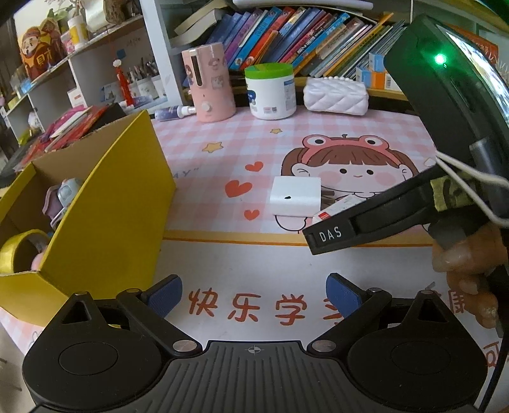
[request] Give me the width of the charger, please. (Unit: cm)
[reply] 5.1cm.
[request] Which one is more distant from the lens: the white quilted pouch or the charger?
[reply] The white quilted pouch.
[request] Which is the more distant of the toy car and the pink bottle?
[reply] The pink bottle.
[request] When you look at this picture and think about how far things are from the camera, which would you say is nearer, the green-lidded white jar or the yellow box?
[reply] The yellow box.
